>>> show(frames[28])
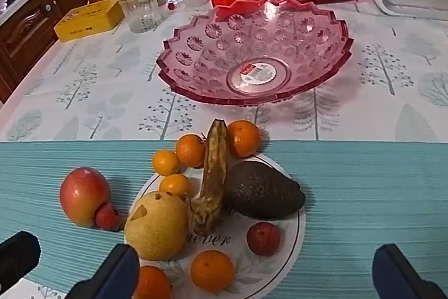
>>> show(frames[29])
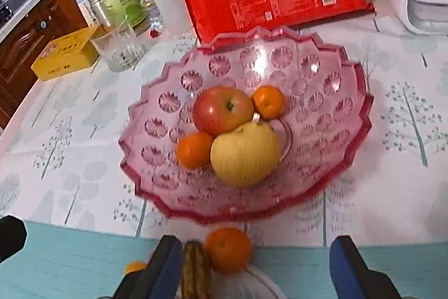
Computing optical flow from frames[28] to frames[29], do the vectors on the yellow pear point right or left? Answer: right
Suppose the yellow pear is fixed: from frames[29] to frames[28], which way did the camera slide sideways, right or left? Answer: right
